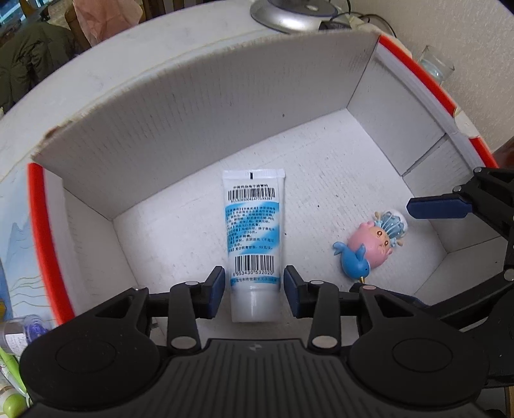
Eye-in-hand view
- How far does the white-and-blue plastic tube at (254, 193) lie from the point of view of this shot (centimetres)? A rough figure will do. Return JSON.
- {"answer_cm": 19}
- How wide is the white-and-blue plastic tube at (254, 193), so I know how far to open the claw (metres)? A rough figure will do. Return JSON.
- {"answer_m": 0.04}
